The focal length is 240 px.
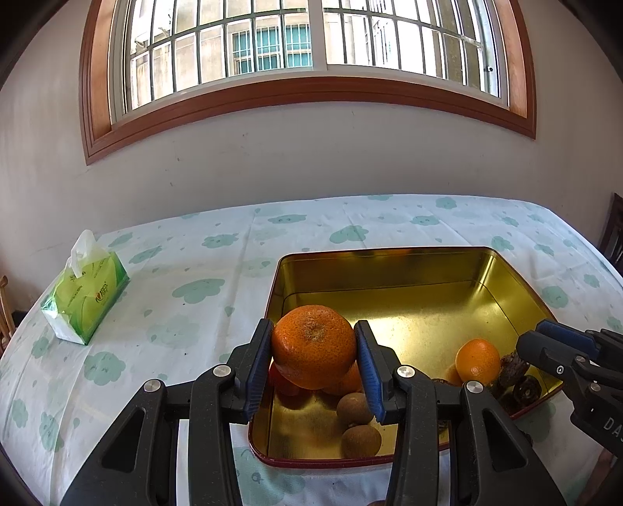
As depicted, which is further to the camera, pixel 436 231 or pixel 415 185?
pixel 415 185

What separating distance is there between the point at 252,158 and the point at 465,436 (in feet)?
2.059

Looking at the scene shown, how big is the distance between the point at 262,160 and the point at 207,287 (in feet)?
1.324

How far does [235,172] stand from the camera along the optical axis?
0.565 m

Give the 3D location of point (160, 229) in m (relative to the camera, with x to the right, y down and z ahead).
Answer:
(-0.332, -0.075, 0.439)

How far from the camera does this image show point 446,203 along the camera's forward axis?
1.521 ft

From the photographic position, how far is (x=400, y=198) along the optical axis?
0.492m

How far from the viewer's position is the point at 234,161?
1.802 feet

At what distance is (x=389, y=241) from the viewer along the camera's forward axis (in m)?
0.340

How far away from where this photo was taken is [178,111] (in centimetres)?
45.2

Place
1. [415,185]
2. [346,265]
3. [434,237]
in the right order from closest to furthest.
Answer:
1. [346,265]
2. [434,237]
3. [415,185]

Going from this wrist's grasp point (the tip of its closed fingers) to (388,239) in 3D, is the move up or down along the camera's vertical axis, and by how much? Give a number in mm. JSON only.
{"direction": "up", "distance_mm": 71}

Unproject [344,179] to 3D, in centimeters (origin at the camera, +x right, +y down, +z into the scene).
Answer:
(8.0, -21.9, 59.4)

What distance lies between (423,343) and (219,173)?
59.3 cm

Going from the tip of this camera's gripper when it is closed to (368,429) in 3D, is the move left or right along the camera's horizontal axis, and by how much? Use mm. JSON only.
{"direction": "right", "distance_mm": 33}

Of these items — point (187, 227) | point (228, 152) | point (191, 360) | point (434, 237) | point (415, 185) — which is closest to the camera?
point (191, 360)

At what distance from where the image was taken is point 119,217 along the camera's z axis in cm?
58.3

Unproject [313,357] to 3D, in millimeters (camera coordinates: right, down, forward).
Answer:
(0, 40, 96)

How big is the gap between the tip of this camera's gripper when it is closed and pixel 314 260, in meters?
0.104

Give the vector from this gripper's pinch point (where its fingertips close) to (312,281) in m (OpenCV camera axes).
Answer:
(-0.001, -0.017, 0.111)

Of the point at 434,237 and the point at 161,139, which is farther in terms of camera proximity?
the point at 161,139

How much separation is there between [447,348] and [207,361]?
0.212 meters

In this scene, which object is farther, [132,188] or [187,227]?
[132,188]

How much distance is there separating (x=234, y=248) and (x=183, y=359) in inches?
7.78

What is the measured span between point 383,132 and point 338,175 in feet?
0.548

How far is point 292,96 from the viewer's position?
468 mm

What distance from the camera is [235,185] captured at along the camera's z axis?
0.582 metres
